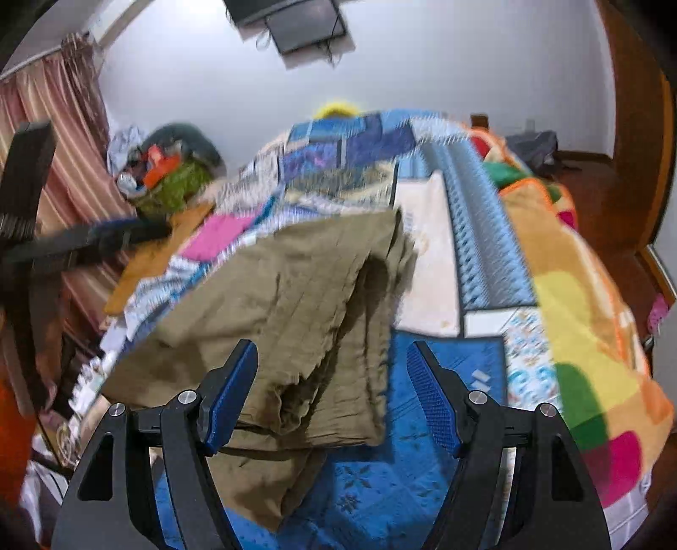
Query: Estimate, in the real 3D scene, the distance from point x=439, y=99 to point x=145, y=301.
Result: It comes to 166.6 cm.
Query: Could you estimate how far point x=412, y=177 is from the camera?
Result: Roughly 42.1 cm.
Query: i need the depth for point x=370, y=138
Result: I'd estimate 62.7 cm.
Query: Please tell me the depth of point x=443, y=199 as seen from the camera.
Result: About 35.7 cm from the camera.
Query: How far does point x=145, y=301 lie from the point of view of this shot?
Result: About 45.7 cm from the camera.
Query: What's the depth of point x=373, y=495 in this frame?
Result: Around 11.8 cm.
Query: depth from camera for point x=439, y=99
Result: Roughly 116.1 cm from the viewpoint.
